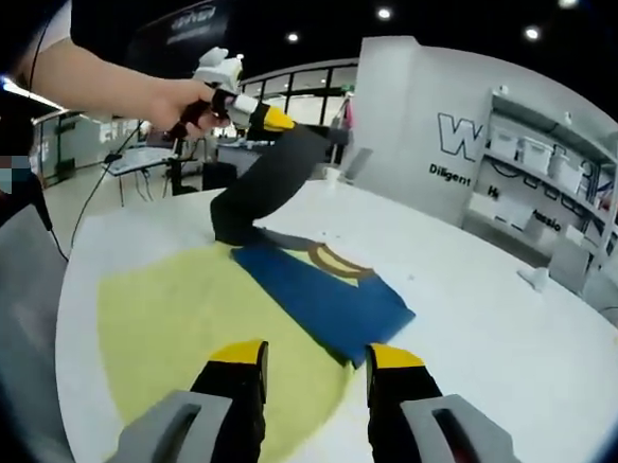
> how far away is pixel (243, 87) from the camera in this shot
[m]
Roughly 4.984 m from the viewpoint.
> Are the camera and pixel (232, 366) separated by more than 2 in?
Yep
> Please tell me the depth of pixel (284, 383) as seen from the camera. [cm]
The camera is 19.1 cm from pixel (284, 383).
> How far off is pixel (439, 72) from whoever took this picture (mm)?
1802 mm from the camera.
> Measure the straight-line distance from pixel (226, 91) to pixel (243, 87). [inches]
About 245.8 in.
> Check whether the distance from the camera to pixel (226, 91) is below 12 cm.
Nope
